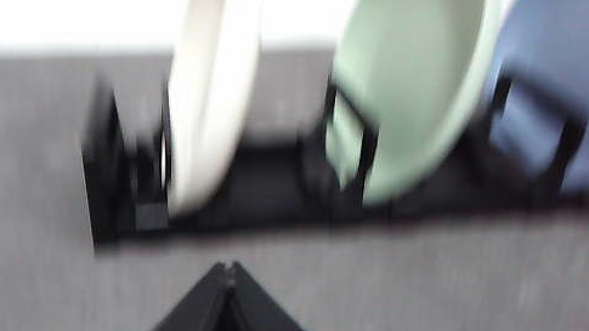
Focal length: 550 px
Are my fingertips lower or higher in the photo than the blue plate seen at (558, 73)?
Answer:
lower
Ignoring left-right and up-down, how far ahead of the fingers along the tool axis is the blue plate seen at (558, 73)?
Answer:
approximately 348 millimetres
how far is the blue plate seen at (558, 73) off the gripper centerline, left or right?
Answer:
right: 277 millimetres
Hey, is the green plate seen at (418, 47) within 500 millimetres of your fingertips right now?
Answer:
yes
